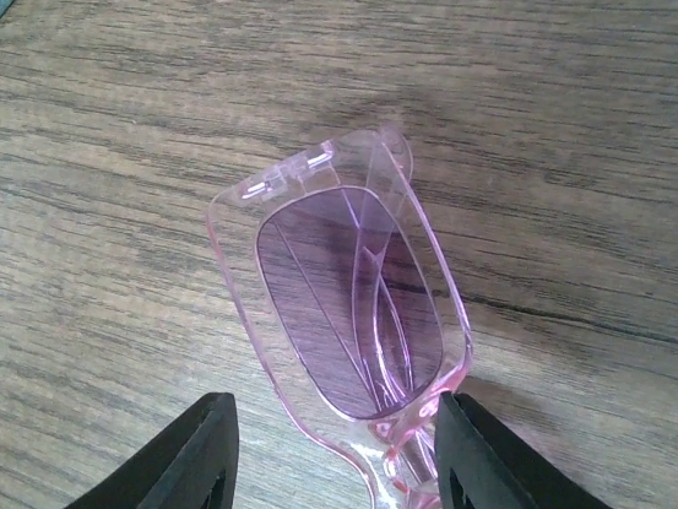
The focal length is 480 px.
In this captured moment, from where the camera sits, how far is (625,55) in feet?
0.33

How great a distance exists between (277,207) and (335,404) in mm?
57

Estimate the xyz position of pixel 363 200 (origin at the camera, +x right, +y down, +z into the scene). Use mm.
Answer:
(6, -14, 122)

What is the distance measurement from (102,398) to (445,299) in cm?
12.5

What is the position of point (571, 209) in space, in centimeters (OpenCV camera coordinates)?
(5.3, -1.0, 10.9)

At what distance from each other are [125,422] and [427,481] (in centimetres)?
10.4

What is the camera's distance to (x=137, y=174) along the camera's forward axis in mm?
145

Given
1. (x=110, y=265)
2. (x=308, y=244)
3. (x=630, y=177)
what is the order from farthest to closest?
(x=110, y=265)
(x=308, y=244)
(x=630, y=177)

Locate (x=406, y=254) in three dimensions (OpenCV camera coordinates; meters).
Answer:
(0.017, 0.000, 0.121)

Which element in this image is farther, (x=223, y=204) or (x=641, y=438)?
(x=223, y=204)

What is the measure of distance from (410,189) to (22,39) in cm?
13.6

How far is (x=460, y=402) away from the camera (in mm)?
89

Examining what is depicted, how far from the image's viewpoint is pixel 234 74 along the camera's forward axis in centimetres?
12.9

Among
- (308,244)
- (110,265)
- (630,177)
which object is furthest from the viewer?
(110,265)

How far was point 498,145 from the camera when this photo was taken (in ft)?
0.37

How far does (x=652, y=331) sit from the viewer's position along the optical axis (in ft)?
0.35

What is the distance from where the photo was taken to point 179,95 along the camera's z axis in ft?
0.45

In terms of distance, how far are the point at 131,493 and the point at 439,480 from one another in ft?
0.21

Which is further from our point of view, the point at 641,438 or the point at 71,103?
the point at 71,103

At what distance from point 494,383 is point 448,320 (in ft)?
0.06

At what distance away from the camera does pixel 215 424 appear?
0.08m

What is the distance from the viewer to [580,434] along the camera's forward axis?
117 millimetres
